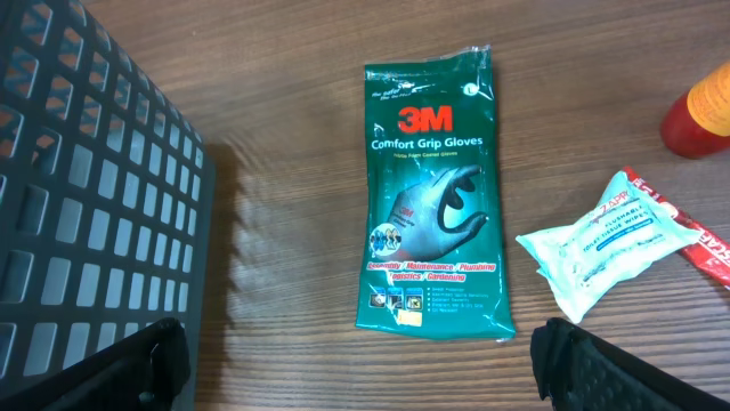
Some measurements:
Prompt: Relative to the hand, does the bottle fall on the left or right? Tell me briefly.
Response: Should be right.

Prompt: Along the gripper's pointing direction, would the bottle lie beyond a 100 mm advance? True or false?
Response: true

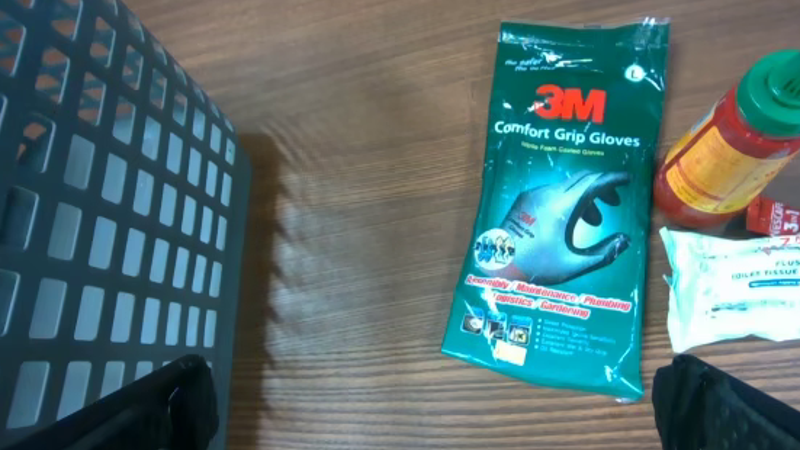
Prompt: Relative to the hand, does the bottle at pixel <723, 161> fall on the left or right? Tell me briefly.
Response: Should be right.

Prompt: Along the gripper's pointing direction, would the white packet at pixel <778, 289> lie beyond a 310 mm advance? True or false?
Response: false

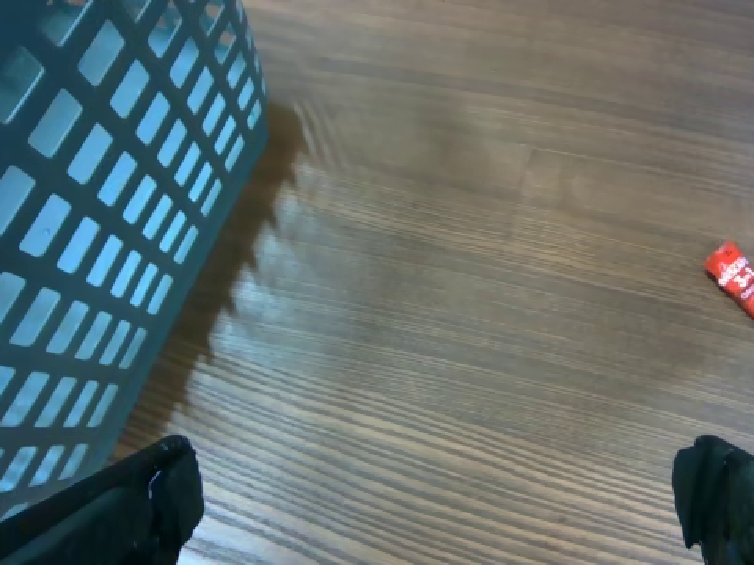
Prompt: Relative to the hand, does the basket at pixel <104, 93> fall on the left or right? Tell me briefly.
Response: Should be left.

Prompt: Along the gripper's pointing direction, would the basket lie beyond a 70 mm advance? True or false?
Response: true

